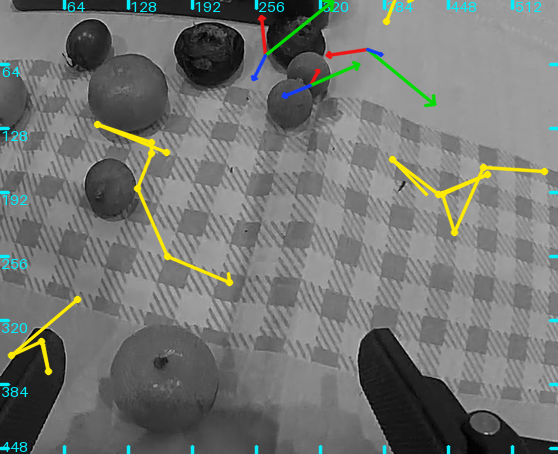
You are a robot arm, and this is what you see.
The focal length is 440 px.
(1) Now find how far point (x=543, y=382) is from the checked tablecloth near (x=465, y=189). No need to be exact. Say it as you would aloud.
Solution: one hundred twelve millimetres
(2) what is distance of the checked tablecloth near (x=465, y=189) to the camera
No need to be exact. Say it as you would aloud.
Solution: two hundred twenty-five millimetres
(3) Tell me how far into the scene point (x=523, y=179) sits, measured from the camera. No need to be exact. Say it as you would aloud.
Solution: two hundred thirty-two millimetres
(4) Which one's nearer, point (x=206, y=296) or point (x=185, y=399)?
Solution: point (x=185, y=399)
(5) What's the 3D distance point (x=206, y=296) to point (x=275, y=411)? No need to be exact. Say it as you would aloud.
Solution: fifty-nine millimetres
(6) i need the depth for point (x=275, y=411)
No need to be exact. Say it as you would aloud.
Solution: one hundred seventy-three millimetres
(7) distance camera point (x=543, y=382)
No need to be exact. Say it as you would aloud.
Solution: one hundred eighty-eight millimetres
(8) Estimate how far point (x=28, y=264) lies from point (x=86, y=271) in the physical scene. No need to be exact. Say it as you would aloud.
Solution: thirty-two millimetres
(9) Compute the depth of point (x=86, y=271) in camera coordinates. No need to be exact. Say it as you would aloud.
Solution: one hundred eighty-nine millimetres
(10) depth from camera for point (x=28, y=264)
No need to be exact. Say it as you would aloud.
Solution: one hundred eighty-seven millimetres
